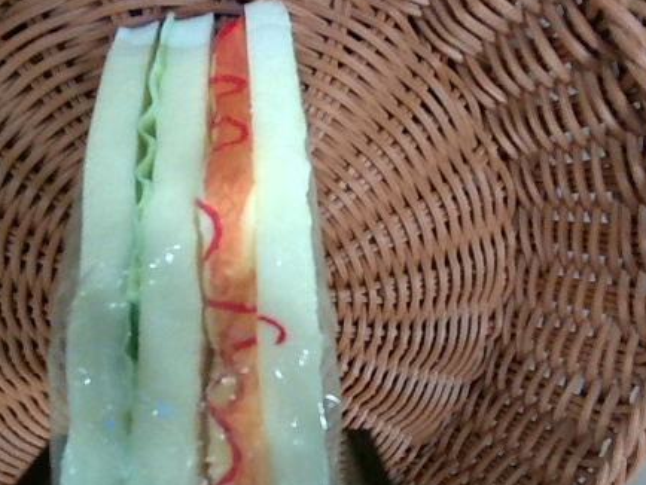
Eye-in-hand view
Question: What's the range from the camera to the spot at [561, 182], in cm?
Answer: 18.1 cm

Question: Can you tell if the spot at [283, 484] is closer to the camera than the spot at [630, 46]? (Y/N)
Answer: Y

Question: Looking at this photo, what's the depth of the spot at [427, 356], in cm?
Answer: 21.0 cm

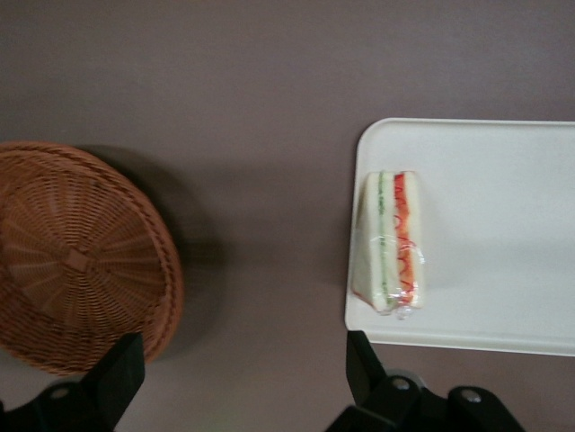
Question: What's the range from the camera to the spot at [403, 264], in cm?
Answer: 32.3 cm

Question: Can you tell if the spot at [429, 290] is closer to the camera than the spot at [397, 415]? (Y/N)
Answer: N

Question: Looking at this photo, what's the depth of the spot at [106, 81], in cm?
Answer: 37.6 cm

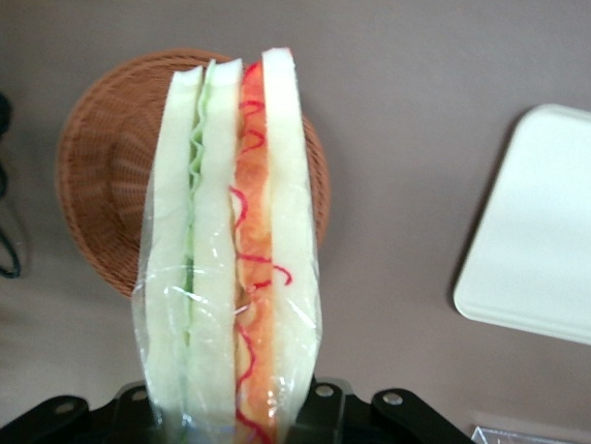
Question: What's the range from the camera to the spot at [586, 115], in cm?
Answer: 43.8 cm

Question: Can you tell if the spot at [373, 89] is closer to the camera than the spot at [276, 306]? (Y/N)
Answer: N

Question: Looking at this photo, what's the depth of the spot at [458, 163], in cm?
Answer: 46.0 cm

